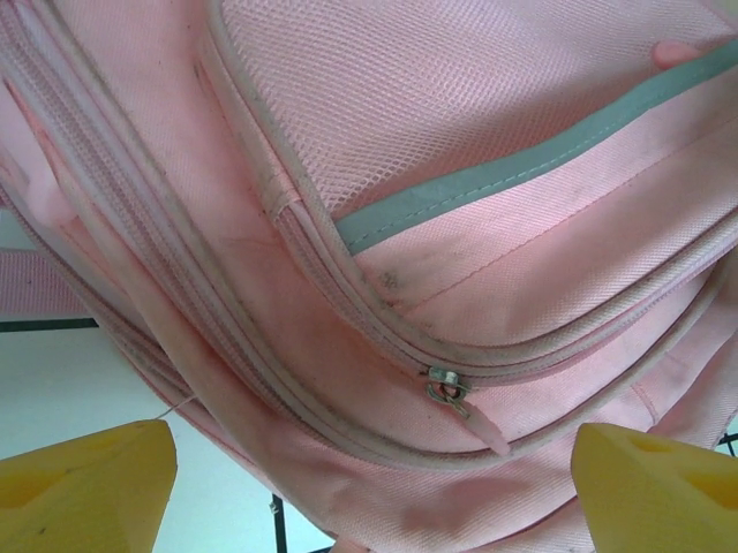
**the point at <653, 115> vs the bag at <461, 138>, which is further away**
The point at <653, 115>.

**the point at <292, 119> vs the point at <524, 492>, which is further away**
The point at <524, 492>.

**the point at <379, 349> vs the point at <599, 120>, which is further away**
The point at <599, 120>.

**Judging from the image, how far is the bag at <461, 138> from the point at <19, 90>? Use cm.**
12.0 cm.

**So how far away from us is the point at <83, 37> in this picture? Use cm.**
11.7 cm.

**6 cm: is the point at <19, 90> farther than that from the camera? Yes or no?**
Yes.

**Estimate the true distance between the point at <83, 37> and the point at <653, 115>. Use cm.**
18.7 cm.

